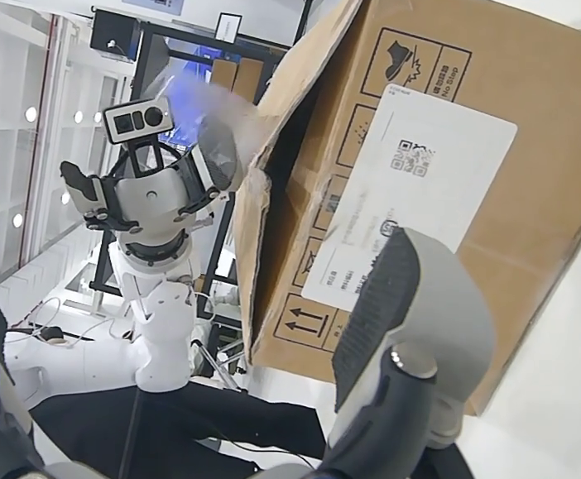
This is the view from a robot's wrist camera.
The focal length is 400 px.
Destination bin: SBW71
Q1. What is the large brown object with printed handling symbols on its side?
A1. A cardboard box

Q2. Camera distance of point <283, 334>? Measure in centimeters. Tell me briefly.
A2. Depth: 26.6cm.

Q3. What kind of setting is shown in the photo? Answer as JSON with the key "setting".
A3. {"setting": "indoor lab or workspace"}

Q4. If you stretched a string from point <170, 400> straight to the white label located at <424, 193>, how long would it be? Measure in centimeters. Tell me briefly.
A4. ~101.9cm

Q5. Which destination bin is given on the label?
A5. The destination bin is SBW71.

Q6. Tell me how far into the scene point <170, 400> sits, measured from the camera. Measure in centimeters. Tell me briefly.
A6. Depth: 105.9cm.

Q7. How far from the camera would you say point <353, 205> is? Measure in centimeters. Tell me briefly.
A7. I'd say 24.2cm.

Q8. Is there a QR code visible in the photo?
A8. Yes, there is a QR code printed on the white label.

